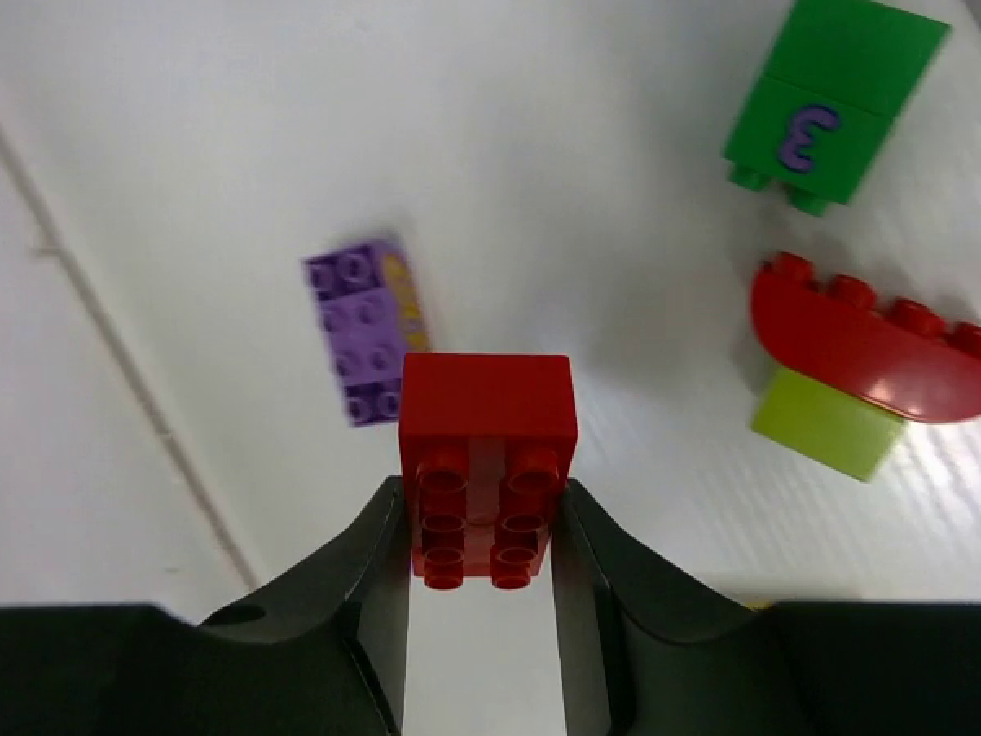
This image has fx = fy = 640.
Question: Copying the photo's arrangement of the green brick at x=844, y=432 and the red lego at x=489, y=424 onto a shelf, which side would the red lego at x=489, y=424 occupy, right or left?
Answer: left

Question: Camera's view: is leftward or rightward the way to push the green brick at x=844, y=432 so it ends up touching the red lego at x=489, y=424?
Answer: leftward

